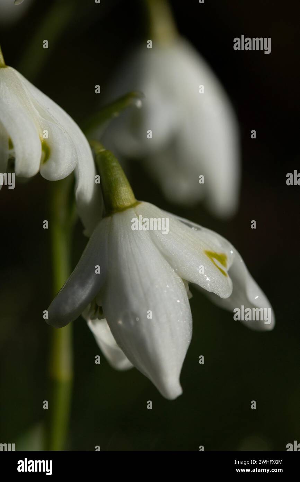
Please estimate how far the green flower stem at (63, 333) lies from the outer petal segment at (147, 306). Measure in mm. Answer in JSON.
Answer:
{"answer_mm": 28}
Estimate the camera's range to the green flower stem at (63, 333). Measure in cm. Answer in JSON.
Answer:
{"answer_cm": 11.5}
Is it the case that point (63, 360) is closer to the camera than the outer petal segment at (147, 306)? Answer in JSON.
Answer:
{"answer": false}
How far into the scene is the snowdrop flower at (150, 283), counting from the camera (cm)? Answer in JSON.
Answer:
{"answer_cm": 9.1}
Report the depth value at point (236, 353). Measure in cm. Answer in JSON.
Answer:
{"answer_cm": 15.7}
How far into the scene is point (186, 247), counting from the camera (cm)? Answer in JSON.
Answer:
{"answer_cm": 9.4}
